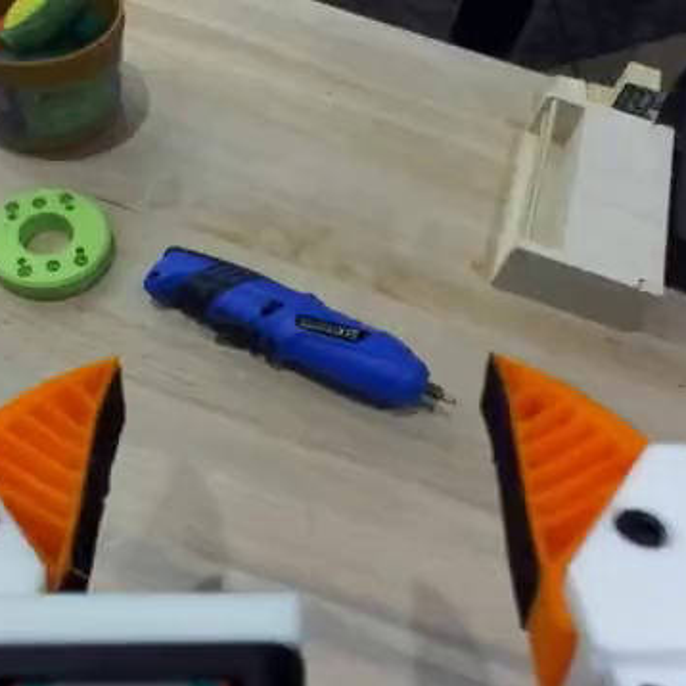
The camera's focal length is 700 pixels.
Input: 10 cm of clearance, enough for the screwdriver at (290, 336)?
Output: Yes.
